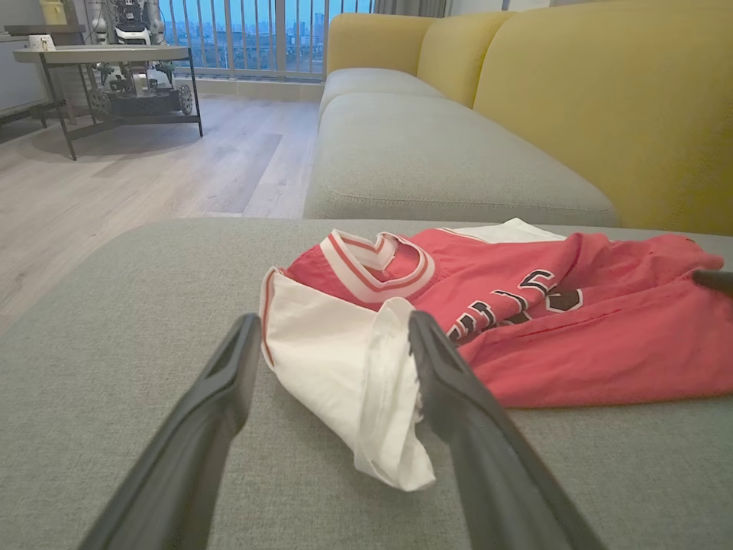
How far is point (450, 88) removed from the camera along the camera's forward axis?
162.0 centimetres

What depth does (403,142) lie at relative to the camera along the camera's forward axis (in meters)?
0.866

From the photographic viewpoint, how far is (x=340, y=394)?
0.630 feet

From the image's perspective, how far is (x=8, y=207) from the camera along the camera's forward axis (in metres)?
1.163

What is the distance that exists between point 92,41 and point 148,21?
0.390 meters

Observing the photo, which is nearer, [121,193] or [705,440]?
[705,440]

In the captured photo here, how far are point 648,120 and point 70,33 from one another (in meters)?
2.833

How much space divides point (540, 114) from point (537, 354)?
90.3cm

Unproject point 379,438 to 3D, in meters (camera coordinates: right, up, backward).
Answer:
(0.006, -0.076, -0.178)

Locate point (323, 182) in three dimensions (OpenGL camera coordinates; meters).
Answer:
(-0.080, 0.170, -0.682)

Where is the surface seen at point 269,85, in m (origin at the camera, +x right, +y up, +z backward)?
(-0.815, 1.590, -3.028)

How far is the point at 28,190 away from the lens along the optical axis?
128.3 centimetres

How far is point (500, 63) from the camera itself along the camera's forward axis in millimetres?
1204

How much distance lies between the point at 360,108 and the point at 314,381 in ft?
3.687

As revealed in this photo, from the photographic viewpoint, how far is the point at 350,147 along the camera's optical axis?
0.818 meters

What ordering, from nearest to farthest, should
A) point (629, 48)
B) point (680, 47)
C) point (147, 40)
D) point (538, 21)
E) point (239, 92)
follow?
point (680, 47) < point (629, 48) < point (538, 21) < point (147, 40) < point (239, 92)

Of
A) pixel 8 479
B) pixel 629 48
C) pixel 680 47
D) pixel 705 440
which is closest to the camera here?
pixel 8 479

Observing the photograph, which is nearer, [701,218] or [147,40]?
[701,218]

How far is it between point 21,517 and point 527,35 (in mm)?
1357

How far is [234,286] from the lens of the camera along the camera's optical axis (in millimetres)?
322

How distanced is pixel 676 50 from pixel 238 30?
3.204m

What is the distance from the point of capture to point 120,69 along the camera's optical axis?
2109mm

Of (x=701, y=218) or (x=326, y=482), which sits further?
(x=701, y=218)
